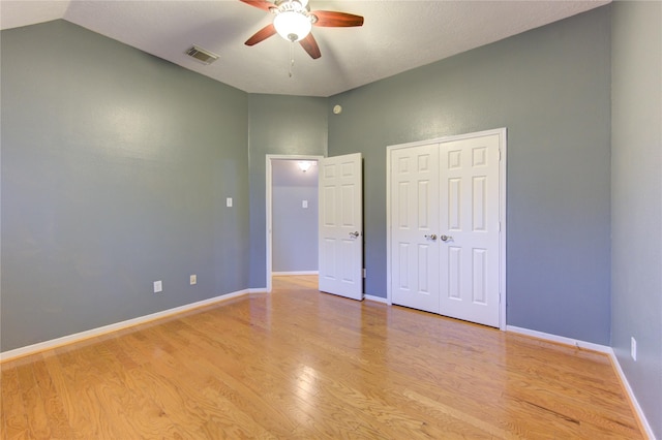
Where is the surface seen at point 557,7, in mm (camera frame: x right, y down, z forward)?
(1897, -1784, 2387)

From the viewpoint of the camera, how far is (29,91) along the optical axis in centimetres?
238

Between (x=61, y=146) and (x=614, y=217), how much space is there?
4.71m

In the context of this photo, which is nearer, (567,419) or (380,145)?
(567,419)

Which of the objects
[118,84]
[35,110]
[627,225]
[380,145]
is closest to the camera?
[627,225]

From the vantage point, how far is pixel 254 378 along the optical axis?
2031 mm

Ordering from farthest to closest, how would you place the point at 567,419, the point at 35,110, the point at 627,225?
the point at 35,110
the point at 627,225
the point at 567,419

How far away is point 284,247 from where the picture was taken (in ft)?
18.7

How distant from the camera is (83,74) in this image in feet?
8.76

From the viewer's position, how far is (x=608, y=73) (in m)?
2.36

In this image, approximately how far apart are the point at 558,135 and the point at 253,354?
3299 mm

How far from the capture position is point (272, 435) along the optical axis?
1521 millimetres

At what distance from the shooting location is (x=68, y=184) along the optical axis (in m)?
2.59

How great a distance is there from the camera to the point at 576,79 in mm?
2484

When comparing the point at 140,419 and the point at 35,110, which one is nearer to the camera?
the point at 140,419

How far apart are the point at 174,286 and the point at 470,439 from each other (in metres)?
3.22

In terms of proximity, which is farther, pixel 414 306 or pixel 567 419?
pixel 414 306

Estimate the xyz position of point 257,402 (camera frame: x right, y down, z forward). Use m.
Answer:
(-0.46, 1.14, 1.78)

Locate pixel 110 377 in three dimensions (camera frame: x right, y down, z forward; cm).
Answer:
(-159, 114, 205)

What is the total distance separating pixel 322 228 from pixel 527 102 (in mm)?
2832

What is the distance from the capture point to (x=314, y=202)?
5852 mm

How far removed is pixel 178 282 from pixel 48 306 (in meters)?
1.13

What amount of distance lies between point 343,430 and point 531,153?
2.81m
